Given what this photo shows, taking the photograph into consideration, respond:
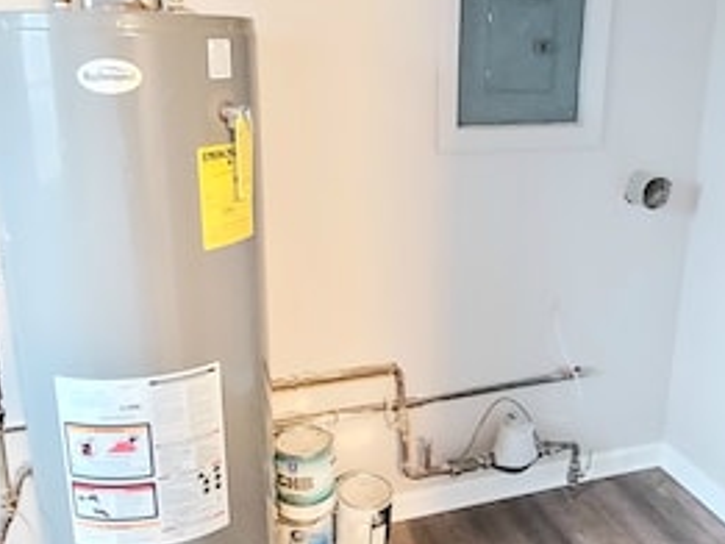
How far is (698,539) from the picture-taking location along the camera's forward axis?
216cm

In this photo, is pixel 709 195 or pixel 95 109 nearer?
pixel 95 109

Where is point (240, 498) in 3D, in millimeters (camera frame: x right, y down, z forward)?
(-237, 451, 1588)

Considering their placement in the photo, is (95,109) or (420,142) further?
(420,142)

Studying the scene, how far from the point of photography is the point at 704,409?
7.65 feet

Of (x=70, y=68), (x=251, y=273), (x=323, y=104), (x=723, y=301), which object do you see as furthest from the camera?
(x=723, y=301)

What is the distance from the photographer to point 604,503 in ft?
7.67

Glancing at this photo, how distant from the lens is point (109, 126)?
4.14 ft

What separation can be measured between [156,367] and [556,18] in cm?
136

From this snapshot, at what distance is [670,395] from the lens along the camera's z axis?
2.47m

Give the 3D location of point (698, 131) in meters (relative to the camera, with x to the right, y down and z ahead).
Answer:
(1.01, -0.42, 2.21)

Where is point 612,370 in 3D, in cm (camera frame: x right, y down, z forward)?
(79, 31, 237)

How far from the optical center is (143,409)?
4.63 ft

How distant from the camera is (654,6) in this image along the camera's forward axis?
6.71 feet

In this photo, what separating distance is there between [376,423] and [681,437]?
103 centimetres

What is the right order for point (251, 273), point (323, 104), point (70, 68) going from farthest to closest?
point (323, 104) > point (251, 273) > point (70, 68)

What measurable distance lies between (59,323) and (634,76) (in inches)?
62.8

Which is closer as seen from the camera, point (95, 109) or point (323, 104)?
point (95, 109)

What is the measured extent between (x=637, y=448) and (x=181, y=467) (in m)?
1.62

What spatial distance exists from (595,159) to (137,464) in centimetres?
143

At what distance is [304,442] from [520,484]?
776 mm

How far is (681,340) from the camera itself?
239 cm

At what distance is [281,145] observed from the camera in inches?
73.5
